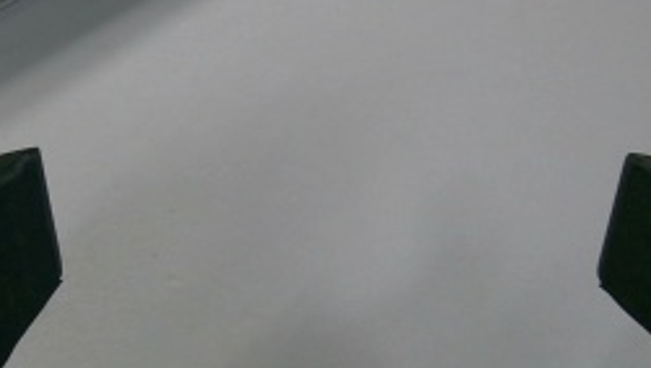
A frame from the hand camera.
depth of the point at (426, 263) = 15.7 cm
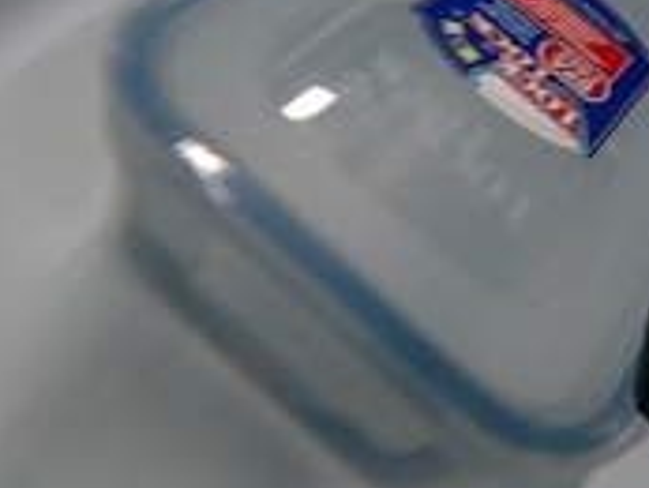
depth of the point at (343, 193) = 11.3 cm
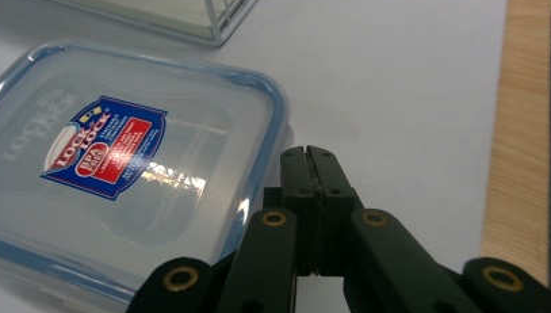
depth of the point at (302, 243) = 7.9 cm
